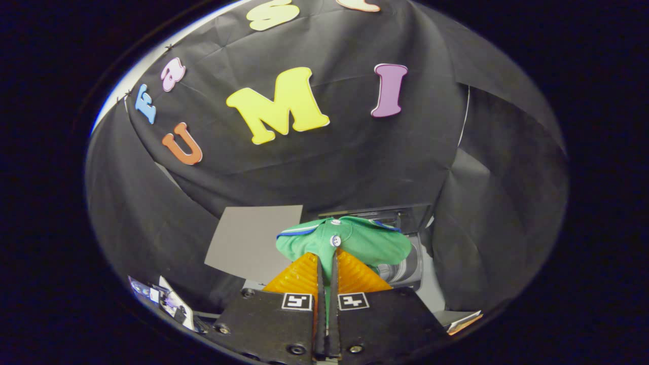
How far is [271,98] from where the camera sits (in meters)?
0.482

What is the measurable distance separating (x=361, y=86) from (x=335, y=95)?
10.1cm

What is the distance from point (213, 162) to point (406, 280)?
1131 mm

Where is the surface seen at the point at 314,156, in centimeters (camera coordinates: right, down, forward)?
(-6.9, -15.4, 77.2)

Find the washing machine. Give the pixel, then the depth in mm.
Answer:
[405,266], 514 mm

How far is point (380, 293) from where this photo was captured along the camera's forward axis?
61mm

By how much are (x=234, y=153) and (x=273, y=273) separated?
2.156ft

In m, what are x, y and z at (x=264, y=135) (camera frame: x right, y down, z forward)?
(-0.272, -0.242, 0.626)

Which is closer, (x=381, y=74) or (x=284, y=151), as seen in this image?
(x=381, y=74)

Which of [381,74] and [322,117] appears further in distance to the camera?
[322,117]

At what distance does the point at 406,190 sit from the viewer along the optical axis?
39.50 inches

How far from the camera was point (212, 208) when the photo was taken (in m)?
1.038

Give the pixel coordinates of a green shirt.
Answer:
[350,242]

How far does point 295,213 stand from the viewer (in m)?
0.507

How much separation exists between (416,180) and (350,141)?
498 mm

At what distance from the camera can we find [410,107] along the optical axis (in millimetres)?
549

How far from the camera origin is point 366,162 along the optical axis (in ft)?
2.743

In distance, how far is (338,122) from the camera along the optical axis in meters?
0.613

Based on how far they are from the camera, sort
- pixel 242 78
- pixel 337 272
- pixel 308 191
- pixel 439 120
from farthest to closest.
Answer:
pixel 308 191
pixel 439 120
pixel 242 78
pixel 337 272

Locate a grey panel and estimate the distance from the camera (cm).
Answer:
(253, 240), 45.3 cm
